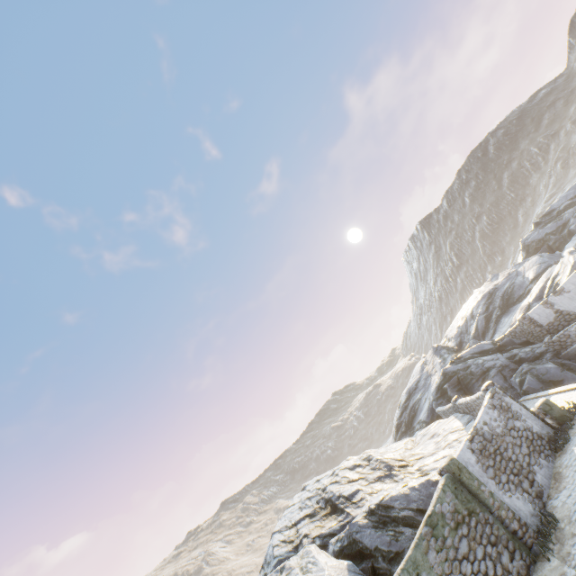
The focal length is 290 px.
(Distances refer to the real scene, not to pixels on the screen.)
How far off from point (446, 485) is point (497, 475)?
2420mm

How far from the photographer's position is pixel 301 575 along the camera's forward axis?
10.8 meters

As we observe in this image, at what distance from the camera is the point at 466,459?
11.1m

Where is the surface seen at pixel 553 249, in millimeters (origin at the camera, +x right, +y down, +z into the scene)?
(32638, -4694, 35344)

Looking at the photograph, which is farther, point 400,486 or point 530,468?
point 400,486

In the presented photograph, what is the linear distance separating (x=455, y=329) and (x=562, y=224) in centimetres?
1713

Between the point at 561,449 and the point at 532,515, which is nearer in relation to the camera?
the point at 532,515

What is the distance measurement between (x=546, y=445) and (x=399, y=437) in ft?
71.9

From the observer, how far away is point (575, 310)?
64.0ft

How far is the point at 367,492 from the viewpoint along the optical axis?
1602 centimetres

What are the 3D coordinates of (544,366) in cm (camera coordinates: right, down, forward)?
(1755, 538, 1967)

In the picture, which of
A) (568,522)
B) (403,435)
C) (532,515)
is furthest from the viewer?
(403,435)

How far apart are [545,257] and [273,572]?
36994 mm

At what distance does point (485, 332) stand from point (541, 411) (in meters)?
19.6

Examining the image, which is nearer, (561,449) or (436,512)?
(436,512)

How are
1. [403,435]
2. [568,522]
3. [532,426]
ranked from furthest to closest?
[403,435], [532,426], [568,522]

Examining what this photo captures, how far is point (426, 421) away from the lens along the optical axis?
26141 mm

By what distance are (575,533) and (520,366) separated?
48.6ft

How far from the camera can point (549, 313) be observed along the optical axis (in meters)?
20.7

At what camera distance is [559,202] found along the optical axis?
36219mm

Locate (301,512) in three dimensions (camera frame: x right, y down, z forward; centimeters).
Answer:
(84, 1438, 1844)

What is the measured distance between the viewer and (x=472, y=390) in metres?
22.9

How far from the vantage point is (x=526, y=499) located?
34.4ft
